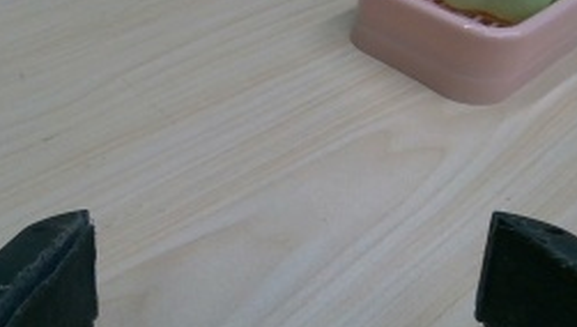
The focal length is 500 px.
[request] Camera distance of the point at (440, 242) in cm?
[reply] 17.9
[request] So how far away from us is the point at (81, 252) in this picture in cm?
[reply] 8.3
[request] Find how much deeper the point at (281, 26) is than the point at (502, 134) in this image. [cm]
[reply] 5.5
[request] What's the depth to the dish at (472, 58) in cm?
[reply] 22.5
[request] Looking at this photo, what's the depth of the point at (513, 104) in cm?
[reply] 23.7
[request] Estimate how far from the lens the point at (65, 289) is. [cm]
[reply] 7.6
[request] Let me know the depth of the point at (185, 272). [cm]
[reply] 16.4
[request] Tell me how far it is between the dish at (472, 58) and the point at (185, 272). [cm]
[reply] 15.1
